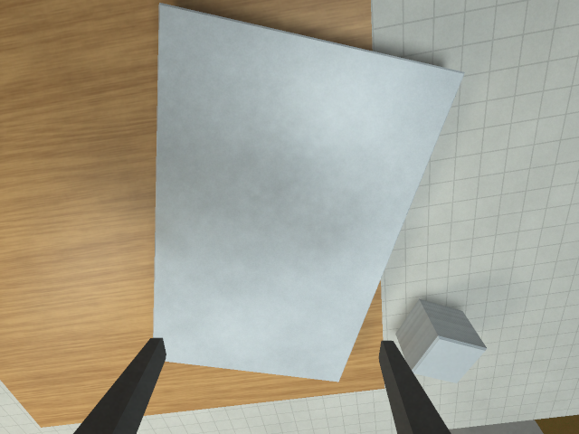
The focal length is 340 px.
The cube near <439, 342> lies at roughly 231 mm from the camera.
The distance separating the box near <280, 189> and the point at <317, 267> is roughly 59 mm.
The segment joining the cube near <439, 342> and the point at <126, 189> has a length of 231 mm.
The box near <280, 189> appears at a camera distance of 194 mm.
Between the point at <489, 349> and the point at <249, 429>, the distance is 240 mm.
